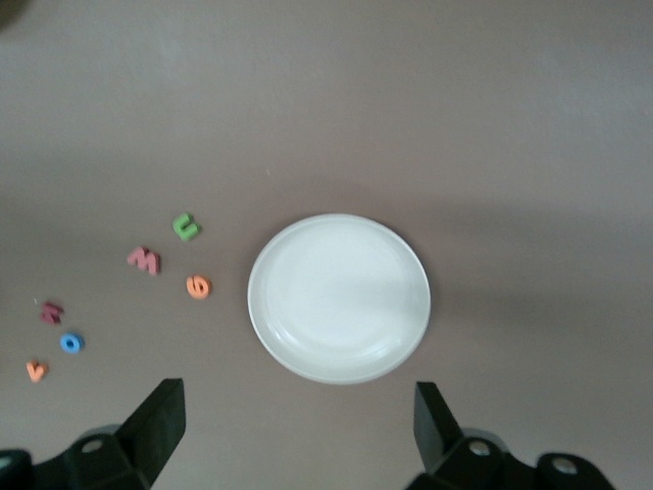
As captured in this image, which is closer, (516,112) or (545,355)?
(516,112)

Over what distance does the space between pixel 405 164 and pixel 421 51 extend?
0.352ft

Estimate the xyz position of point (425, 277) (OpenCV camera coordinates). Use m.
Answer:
(0.102, 0.032, 0.416)

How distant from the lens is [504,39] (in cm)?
36.6

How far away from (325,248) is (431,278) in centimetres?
12.1

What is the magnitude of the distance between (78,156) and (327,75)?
0.944ft

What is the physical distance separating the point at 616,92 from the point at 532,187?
0.11 metres

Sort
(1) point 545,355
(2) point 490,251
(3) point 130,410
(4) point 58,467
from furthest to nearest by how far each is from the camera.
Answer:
1. (3) point 130,410
2. (1) point 545,355
3. (2) point 490,251
4. (4) point 58,467

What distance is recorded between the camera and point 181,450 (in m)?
0.54

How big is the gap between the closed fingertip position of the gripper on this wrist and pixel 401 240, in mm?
266

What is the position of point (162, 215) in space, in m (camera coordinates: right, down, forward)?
(-0.188, -0.035, 0.444)

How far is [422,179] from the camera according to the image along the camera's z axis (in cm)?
40.9

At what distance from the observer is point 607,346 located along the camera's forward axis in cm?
44.4

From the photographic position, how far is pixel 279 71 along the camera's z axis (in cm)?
39.1

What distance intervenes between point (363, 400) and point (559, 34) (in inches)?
17.46

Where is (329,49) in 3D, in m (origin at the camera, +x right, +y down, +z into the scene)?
(0.000, -0.191, 0.381)

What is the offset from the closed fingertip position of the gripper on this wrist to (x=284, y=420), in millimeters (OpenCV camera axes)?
(-47, 165, 347)

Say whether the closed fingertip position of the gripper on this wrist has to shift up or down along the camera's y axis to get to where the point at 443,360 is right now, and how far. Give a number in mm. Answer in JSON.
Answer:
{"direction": "down", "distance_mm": 76}

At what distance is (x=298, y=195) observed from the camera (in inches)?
16.72

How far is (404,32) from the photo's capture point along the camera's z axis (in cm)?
37.1

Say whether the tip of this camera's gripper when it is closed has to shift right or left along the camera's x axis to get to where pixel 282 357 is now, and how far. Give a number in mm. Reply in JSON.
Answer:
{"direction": "left", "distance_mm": 44}

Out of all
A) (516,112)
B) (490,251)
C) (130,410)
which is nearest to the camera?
(516,112)

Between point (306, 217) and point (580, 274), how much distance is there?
0.990ft

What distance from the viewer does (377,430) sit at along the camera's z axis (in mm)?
503

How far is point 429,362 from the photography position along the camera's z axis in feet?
1.54

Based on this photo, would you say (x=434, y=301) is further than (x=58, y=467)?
Yes
